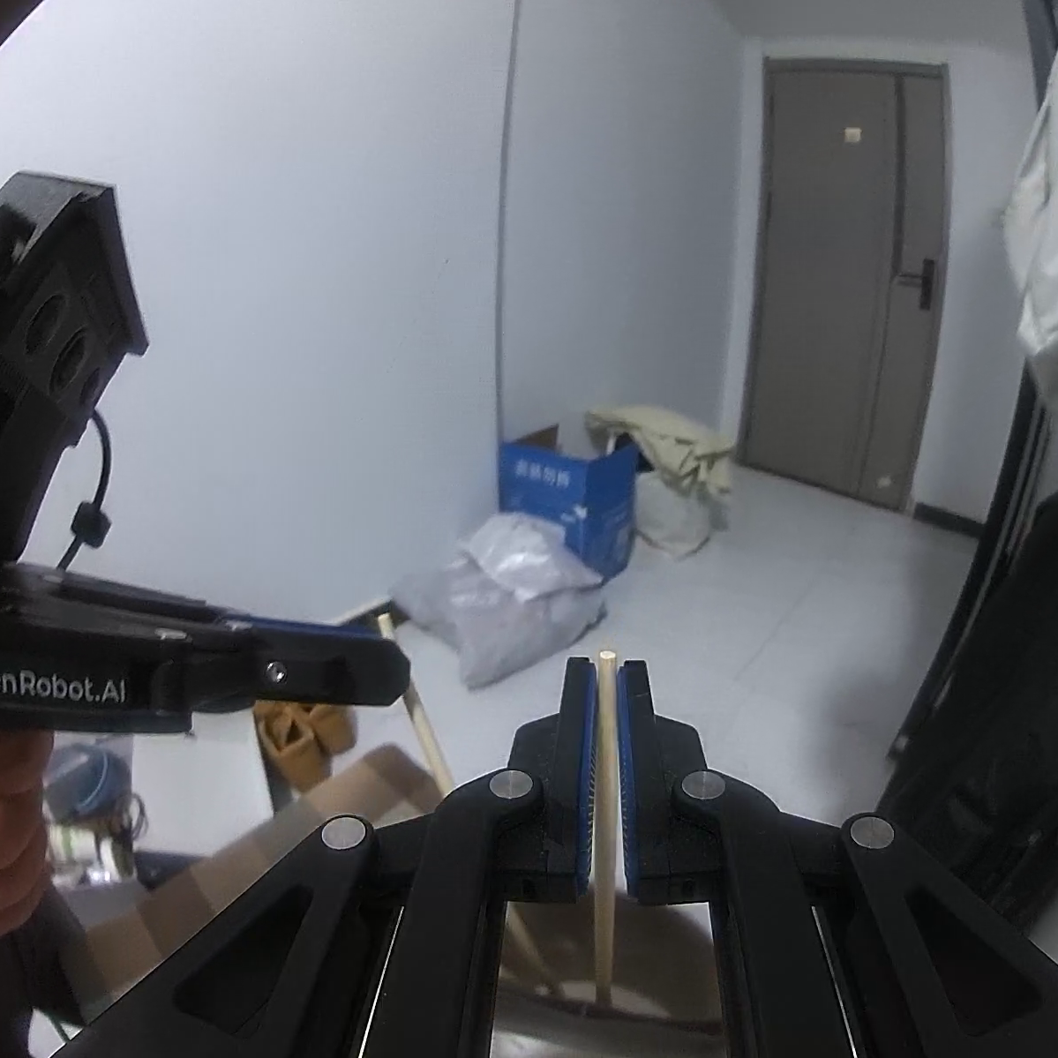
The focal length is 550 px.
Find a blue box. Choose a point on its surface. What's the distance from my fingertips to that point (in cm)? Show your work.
Where the fingertips would meet: pixel (611, 684), depth ≈ 12.9 cm
Blue box: pixel (587, 498), depth ≈ 131.8 cm
Ahead = object depth - fingertip depth = 131.8 - 12.9 = 118.9 cm
Right of the fingertips ≈ -4.9 cm
Down from the fingertips ≈ -12.5 cm
Distance = √(ahead² + right² + down²) = √(118.9² + (-4.9)² + (-12.5)²) = 119.7 cm
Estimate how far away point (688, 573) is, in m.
1.596
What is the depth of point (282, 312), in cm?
83.3
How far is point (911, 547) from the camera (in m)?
1.834
